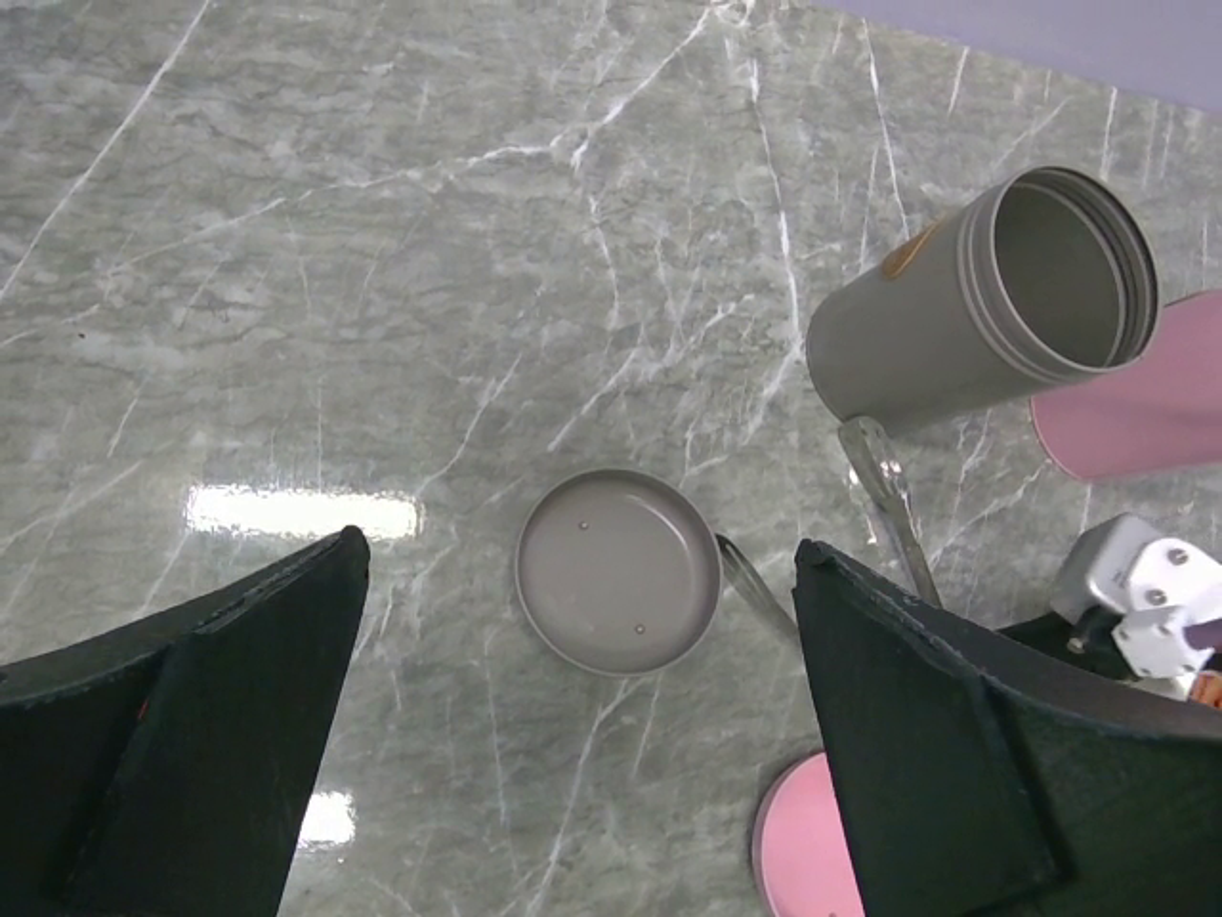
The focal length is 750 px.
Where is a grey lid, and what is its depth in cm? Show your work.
Location: (617, 572)
Opposite edges: (618, 470), (618, 675)
Span in pixels = 675 - 470 = 205 px
Actual span ≈ 11.2 cm
Depth = focal length · actual span / span in pixels = 750 · 11.2 / 205 = 41.0 cm
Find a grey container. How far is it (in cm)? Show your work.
Location: (944, 339)
Opposite edges: (946, 217), (1010, 398)
Span in pixels = √((1010 - 946)² + (398 - 217)²) = 192 px
Actual span ≈ 9.6 cm
Depth = focal length · actual span / span in pixels = 750 · 9.6 / 192 = 37.5 cm
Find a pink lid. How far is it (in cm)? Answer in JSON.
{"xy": [804, 868], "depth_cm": 41.6}
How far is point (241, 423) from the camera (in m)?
0.38
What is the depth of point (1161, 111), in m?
0.62
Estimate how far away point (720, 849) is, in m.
0.41
